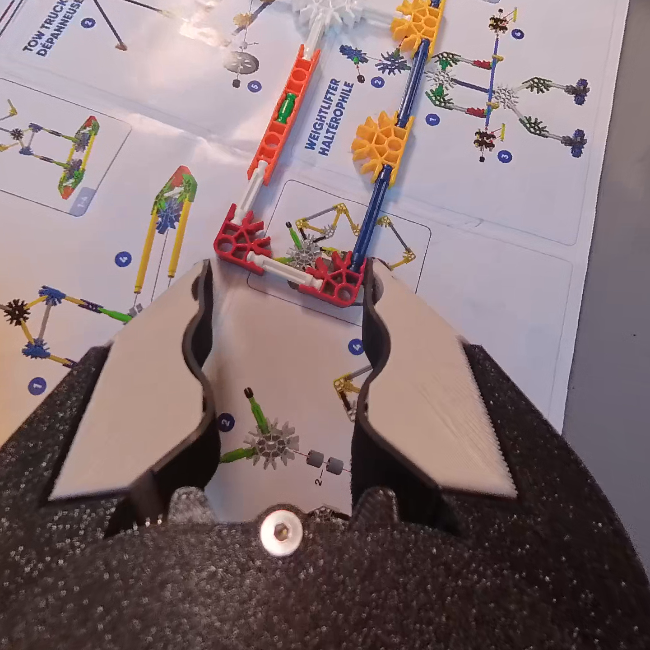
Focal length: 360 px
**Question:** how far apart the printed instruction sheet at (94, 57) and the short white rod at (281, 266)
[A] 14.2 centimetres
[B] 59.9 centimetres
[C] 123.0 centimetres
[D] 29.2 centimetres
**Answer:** A

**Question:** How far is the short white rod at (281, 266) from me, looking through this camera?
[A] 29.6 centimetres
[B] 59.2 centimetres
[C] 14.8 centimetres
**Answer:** C

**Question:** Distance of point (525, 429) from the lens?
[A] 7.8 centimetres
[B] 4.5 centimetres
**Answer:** A

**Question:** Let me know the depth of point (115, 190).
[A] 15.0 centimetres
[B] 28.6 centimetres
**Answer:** A

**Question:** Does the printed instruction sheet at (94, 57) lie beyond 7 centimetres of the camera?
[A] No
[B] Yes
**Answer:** B

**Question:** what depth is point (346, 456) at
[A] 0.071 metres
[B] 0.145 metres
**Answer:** B

